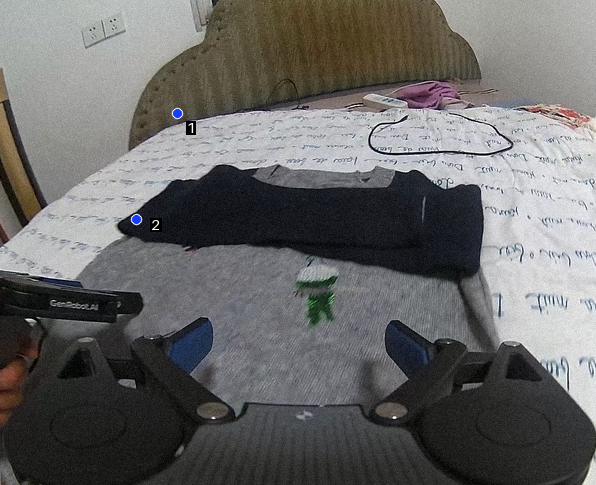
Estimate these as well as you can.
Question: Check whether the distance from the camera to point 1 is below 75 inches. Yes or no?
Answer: yes

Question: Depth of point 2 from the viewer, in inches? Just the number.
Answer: 14.4

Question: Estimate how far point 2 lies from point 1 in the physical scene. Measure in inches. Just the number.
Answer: 33.7

